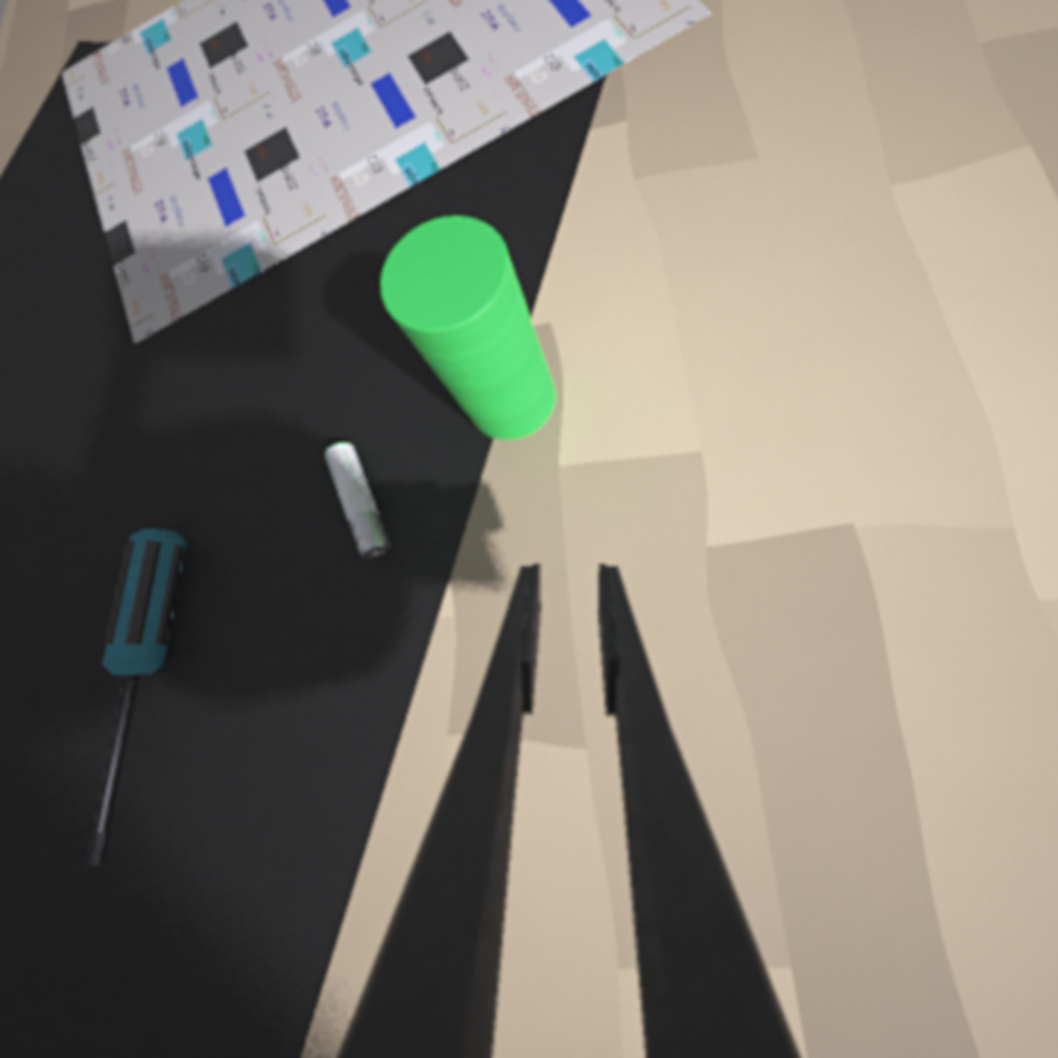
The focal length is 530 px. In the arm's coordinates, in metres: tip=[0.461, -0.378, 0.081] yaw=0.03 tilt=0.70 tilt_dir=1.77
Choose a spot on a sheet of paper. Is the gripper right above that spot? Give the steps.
Sheet of paper: at (348, 78)
Where the gripper would land if lowered vertically: (590, 603)
Offset right in the image ≈ -0.118 m
Offset up in the image ≈ 0.257 m
Image right, in the arm's axes = (cos(yaw), sin(yaw)) = (cos(0.03), sin(0.03)) = (1.000, 0.030)
Image up, in the arm's axes = (-sin(yaw), cos(yaw)) = (-0.030, 1.000)
Move = offset right × image right + offset up × image up = -0.118 × (1.000, 0.030) + 0.257 × (-0.030, 1.000) = (-0.126, 0.253) m
New position = tip + move = (0.461, -0.378) + (-0.126, 0.253) = (0.335, -0.125) m
Length of the move = √((-0.126)² + 0.253²) = 0.283 m
Lined up (within 0.02 m)? 0.283 ≥ 0.02, so no
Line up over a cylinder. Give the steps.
Cylinder: at (472, 324)
Where the gripper would land if lowered vertically: (590, 603)
Offset right in the image ≈ -0.021 m
Offset up in the image ≈ 0.062 m
Image right, in the arm's axes = (cos(yaw), sin(yaw)) = (cos(0.03), sin(0.03)) = (1.000, 0.030)
Image up, in the arm's axes = (-sin(yaw), cos(yaw)) = (-0.030, 1.000)
Move = offset right × image right + offset up × image up = -0.021 × (1.000, 0.030) + 0.062 × (-0.030, 1.000) = (-0.023, 0.061) m
New position = tip + move = (0.461, -0.378) + (-0.023, 0.061) = (0.438, -0.317) m
Length of the move = √((-0.023)² + 0.061²) = 0.065 m
Lined up before the move (within 0.02 m)? 0.065 ≥ 0.02, so no
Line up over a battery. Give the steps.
Battery: at (356, 500)
Where the gripper would land if lowered vertically: (590, 603)
Offset right in the image ≈ -0.083 m
Offset up in the image ≈ 0.036 m
Image right, in the arm's axes = (cos(yaw), sin(yaw)) = (cos(0.03), sin(0.03)) = (1.000, 0.030)
Image up, in the arm's axes = (-sin(yaw), cos(yaw)) = (-0.030, 1.000)
Move = offset right × image right + offset up × image up = -0.083 × (1.000, 0.030) + 0.036 × (-0.030, 1.000) = (-0.084, 0.034) m
New position = tip + move = (0.461, -0.378) + (-0.084, 0.034) = (0.377, -0.344) m
Length of the move = √((-0.084)² + 0.034²) = 0.091 m
Lined up before the move (within 0.02 m)? 0.091 ≥ 0.02, so no
